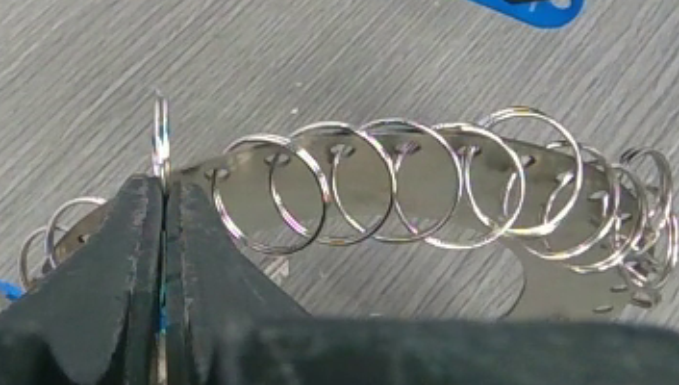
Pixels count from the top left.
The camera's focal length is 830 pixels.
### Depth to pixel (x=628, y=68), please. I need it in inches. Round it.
Around 14 in.

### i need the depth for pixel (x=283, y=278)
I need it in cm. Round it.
Its depth is about 29 cm.

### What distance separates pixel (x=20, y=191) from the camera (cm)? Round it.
Looks like 28 cm.

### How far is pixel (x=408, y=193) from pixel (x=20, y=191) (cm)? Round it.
About 17 cm.

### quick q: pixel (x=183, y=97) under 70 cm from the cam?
yes

